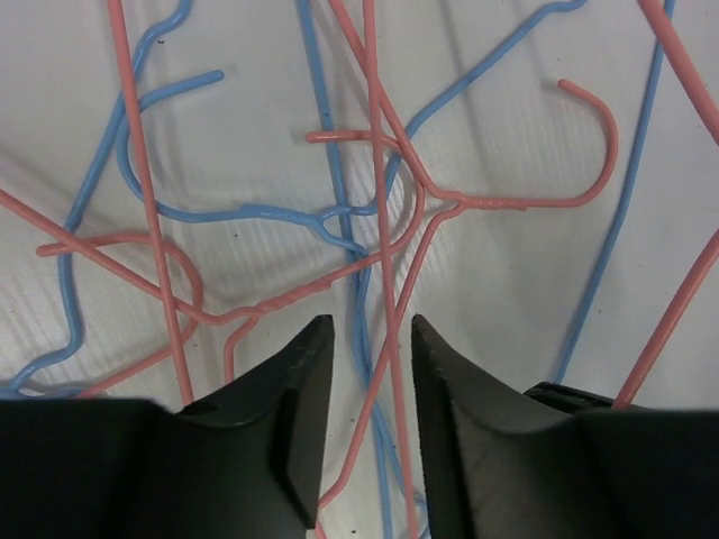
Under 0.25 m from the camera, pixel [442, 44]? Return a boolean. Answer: True
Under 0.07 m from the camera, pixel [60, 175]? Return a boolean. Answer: False
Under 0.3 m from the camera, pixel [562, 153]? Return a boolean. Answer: True
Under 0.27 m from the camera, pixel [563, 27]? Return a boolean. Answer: True
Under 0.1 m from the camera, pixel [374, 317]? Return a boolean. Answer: False
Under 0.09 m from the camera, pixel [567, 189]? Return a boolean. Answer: False
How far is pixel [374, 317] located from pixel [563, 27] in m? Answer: 0.163
